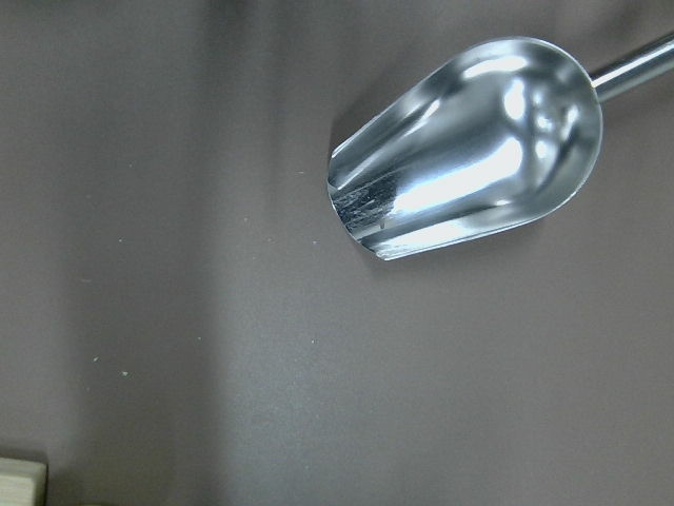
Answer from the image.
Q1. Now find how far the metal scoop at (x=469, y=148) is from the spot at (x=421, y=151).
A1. The spot at (x=421, y=151) and the metal scoop at (x=469, y=148) are 27 mm apart.

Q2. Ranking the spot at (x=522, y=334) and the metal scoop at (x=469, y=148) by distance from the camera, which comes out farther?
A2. Depth comparison of the spot at (x=522, y=334) and the metal scoop at (x=469, y=148): the farther is the spot at (x=522, y=334).

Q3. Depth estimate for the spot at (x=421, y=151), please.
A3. The z-distance from the camera to the spot at (x=421, y=151) is 274 mm.

